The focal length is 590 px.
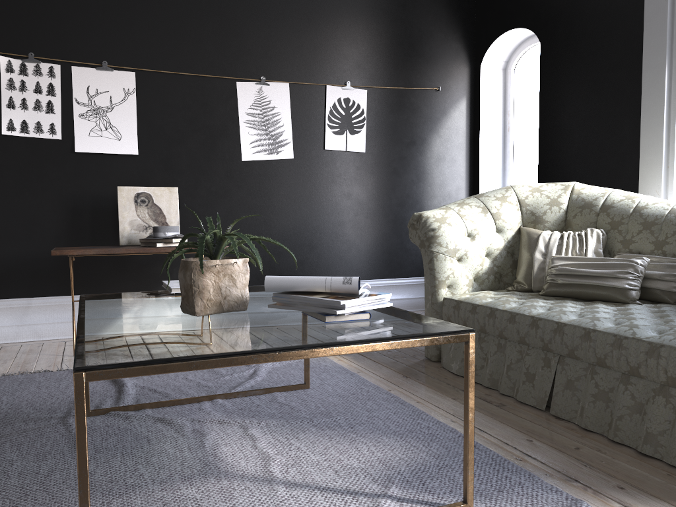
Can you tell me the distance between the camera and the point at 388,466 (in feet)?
6.91

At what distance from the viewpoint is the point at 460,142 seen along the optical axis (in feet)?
19.1

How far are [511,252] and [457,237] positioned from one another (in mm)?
415

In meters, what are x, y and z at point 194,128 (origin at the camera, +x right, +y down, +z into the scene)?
(-1.18, -1.12, 4.81)

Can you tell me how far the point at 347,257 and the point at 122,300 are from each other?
317 centimetres

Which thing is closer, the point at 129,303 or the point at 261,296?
the point at 129,303

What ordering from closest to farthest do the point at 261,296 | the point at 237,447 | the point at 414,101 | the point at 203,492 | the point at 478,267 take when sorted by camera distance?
the point at 203,492
the point at 237,447
the point at 261,296
the point at 478,267
the point at 414,101

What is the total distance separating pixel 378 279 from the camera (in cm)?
557

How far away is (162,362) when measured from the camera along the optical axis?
139 centimetres

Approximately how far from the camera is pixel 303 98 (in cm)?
516

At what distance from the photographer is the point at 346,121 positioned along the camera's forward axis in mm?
5319

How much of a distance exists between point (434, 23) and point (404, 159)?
1345mm

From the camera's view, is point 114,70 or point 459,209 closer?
point 459,209

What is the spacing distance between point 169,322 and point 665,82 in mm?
3552

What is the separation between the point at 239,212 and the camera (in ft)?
16.4

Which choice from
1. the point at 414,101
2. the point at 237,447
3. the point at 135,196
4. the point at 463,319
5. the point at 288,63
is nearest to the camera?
the point at 237,447

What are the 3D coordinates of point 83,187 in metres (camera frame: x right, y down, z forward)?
(-1.96, -0.60, 4.51)

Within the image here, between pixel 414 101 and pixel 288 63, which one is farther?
pixel 414 101

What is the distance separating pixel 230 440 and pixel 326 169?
3338mm

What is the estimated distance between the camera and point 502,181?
5955 mm

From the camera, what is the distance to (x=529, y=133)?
18.6 ft

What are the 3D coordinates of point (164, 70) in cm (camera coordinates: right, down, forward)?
(-139, -156, 469)

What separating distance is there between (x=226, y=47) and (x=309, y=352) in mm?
3999
